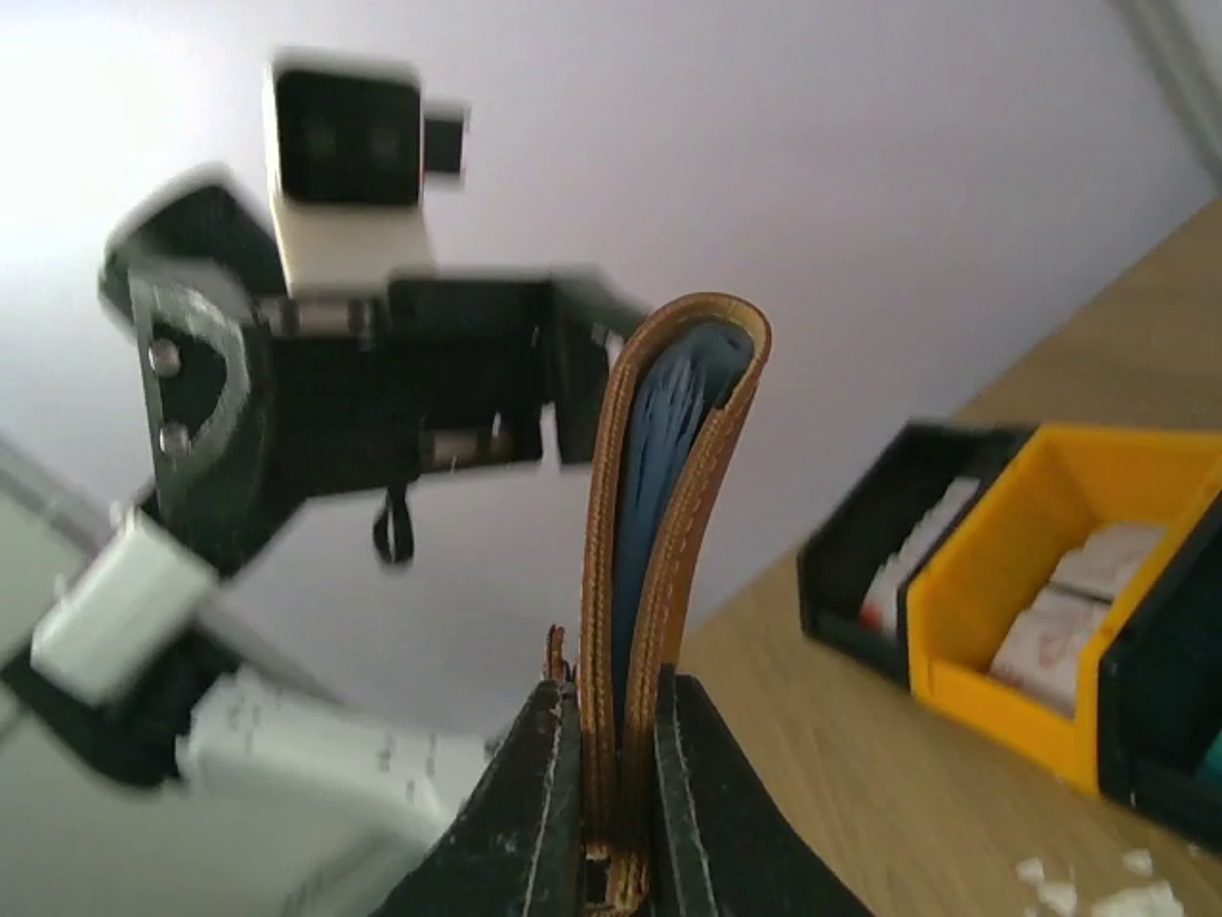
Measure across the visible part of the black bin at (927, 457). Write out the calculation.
Real size ≈ 18.0 cm
Edges: (839, 648), (948, 424)
Size in the image = √((948 - 839)² + (648 - 424)²) = 249 px
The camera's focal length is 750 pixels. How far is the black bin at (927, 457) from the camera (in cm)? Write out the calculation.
Depth = focal length · real size / size in the image = 750 · 18.0 / 249 = 54.2 cm
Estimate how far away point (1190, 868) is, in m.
0.317
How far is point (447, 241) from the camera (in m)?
0.664
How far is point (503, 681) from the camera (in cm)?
82.0
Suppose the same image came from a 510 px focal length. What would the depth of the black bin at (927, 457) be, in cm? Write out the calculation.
Depth = focal length · real size / size in the image = 510 · 18.0 / 249 = 36.9 cm
